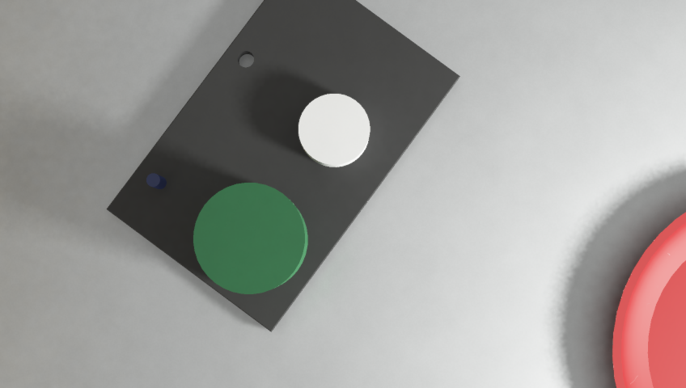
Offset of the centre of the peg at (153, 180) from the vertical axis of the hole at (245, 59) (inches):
2.9
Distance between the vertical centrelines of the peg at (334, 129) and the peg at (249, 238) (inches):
2.5
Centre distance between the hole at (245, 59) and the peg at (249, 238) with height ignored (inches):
3.4
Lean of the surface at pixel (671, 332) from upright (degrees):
90
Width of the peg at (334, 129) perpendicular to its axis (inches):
1.3
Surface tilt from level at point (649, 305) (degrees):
24
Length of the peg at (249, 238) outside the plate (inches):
1.5
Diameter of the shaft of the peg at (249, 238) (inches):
1.9
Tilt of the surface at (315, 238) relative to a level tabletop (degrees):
0
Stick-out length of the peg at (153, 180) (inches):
0.7
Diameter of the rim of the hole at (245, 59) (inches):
0.3
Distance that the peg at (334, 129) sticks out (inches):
0.5
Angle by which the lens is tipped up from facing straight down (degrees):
3
